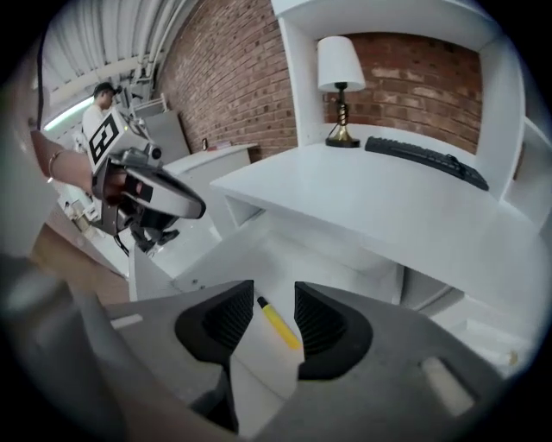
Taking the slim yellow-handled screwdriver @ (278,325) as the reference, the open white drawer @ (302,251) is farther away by 13cm.
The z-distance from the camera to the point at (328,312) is 6cm.
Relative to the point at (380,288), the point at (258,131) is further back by 65cm.
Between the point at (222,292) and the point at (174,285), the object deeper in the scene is the point at (174,285).
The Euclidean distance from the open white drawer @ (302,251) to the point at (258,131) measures 93cm.
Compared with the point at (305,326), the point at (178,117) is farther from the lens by 150cm.
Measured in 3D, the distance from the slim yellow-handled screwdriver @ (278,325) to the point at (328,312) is 20cm.
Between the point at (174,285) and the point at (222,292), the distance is 24cm.
